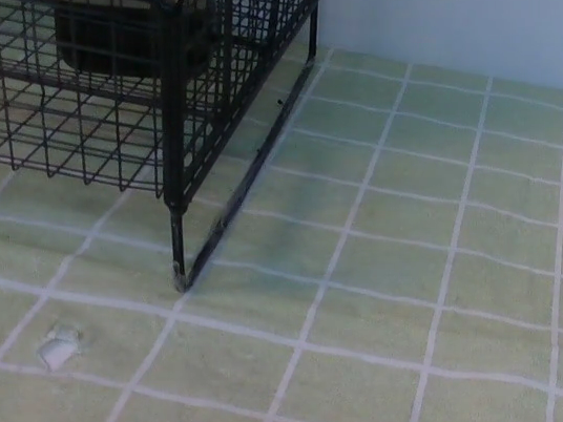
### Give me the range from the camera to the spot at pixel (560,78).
I'd say 57.7cm.

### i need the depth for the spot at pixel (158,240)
42.3cm or so.

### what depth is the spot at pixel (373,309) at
Somewhere near 39.2cm.

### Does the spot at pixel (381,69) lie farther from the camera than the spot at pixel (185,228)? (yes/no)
yes

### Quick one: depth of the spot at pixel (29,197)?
Maybe 44.4cm.

